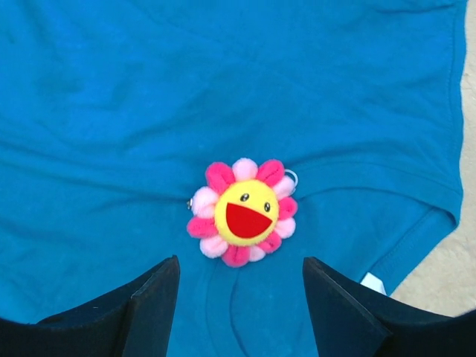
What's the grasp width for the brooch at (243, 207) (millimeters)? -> Roughly 63 millimeters.
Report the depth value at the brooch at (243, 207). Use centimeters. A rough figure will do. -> Roughly 18 centimeters.
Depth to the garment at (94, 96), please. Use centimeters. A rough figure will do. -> Around 19 centimeters.
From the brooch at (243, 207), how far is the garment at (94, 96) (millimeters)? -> Close to 112 millimeters.
